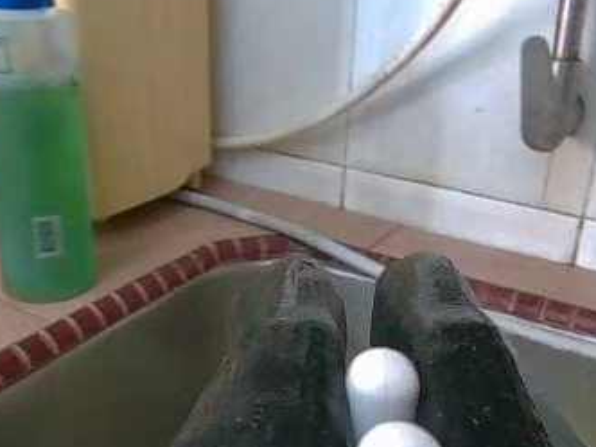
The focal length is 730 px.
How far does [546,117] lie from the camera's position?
0.43 metres

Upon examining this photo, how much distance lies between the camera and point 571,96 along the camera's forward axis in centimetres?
45.2

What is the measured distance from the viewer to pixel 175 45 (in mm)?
553

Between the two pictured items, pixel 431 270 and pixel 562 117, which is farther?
pixel 562 117

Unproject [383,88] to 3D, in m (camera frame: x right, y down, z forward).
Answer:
(0.066, -0.104, 0.561)

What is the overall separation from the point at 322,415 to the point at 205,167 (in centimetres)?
61.6

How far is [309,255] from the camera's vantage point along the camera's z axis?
53.6 cm

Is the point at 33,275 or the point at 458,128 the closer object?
the point at 33,275

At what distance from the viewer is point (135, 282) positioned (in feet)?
1.56

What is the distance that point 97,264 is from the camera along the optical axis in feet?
1.61

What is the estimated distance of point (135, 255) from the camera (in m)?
0.51

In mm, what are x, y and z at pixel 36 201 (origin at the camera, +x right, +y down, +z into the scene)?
(-153, -13, 420)

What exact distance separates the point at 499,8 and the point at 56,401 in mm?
383

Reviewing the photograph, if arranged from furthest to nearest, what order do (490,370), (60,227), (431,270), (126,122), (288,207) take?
(288,207) > (126,122) > (60,227) > (431,270) > (490,370)

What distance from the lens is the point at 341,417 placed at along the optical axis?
0.213ft

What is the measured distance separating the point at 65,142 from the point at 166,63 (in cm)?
15.0

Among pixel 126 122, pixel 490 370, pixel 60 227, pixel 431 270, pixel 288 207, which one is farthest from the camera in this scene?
pixel 288 207

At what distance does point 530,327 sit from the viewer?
0.45 metres

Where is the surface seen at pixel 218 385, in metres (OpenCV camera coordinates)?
(-0.008, 0.016, 0.070)

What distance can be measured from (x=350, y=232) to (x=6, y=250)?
0.833ft

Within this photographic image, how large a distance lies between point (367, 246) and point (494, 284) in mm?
99

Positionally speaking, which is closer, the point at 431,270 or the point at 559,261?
the point at 431,270

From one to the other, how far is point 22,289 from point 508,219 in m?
0.34
